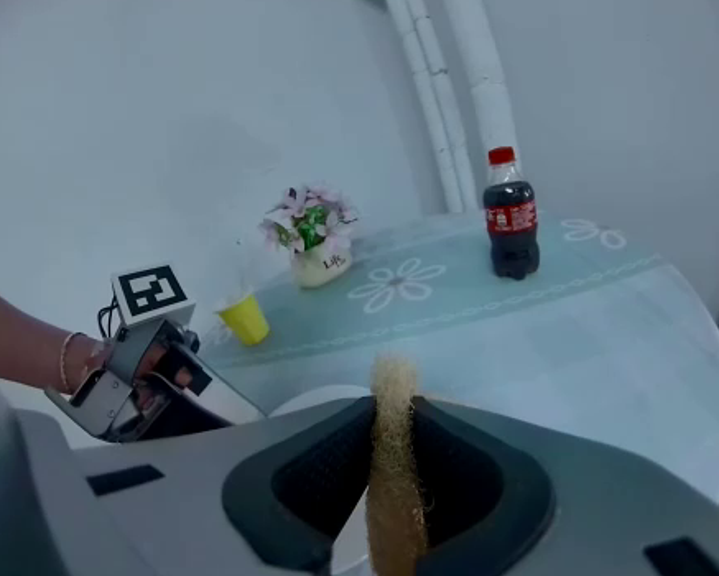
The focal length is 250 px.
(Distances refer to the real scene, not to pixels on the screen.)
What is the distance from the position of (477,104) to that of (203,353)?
76.8 cm

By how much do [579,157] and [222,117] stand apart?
3.278 feet

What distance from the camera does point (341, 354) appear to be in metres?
0.290

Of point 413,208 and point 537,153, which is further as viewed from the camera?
point 413,208

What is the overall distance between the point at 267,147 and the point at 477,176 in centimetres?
64.0

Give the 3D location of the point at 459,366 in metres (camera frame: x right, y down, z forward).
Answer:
(0.090, 0.072, 0.209)

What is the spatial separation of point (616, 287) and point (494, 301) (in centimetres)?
14.5

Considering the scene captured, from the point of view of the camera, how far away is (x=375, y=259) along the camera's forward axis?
1.693 feet

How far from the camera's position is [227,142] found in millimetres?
663

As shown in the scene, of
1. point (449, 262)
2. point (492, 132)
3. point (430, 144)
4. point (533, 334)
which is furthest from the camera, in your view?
point (430, 144)

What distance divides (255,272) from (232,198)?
0.246 metres

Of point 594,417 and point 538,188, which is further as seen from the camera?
point 538,188

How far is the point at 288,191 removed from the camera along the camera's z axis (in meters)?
0.438

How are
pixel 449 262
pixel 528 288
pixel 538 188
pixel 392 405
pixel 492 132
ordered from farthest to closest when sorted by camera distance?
pixel 538 188 > pixel 492 132 > pixel 449 262 > pixel 528 288 > pixel 392 405

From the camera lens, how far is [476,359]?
0.679 feet

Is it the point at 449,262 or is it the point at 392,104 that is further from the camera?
the point at 392,104

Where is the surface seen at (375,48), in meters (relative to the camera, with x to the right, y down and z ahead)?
(0.035, -0.914, 0.725)

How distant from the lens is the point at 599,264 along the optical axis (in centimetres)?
23.3

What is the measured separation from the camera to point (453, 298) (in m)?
0.302

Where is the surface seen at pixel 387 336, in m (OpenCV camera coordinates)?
(0.032, 0.057, 0.286)

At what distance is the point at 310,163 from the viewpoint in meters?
0.779

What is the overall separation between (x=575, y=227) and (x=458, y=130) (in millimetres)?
395

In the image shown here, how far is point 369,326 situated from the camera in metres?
0.318
